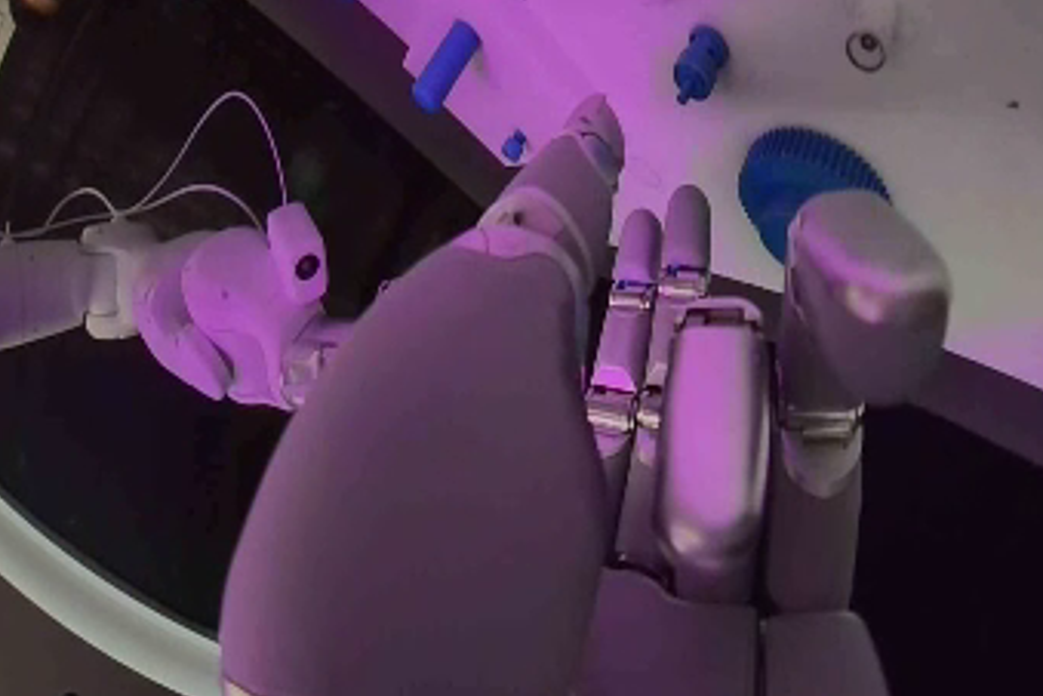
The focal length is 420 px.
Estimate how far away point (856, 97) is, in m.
0.091
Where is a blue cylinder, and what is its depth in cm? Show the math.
Position in the image: (463, 41)
Edges: (420, 106), (469, 28)
Size in pixels = √((469 − 420)² + (106 − 28)²) = 92 px
Actual size ≈ 3.8 cm
Distance = focal length × actual size / size in pixels = 420 × 3.8 / 92 = 17.3 cm
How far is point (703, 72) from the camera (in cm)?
11.4
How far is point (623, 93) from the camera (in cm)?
17.2
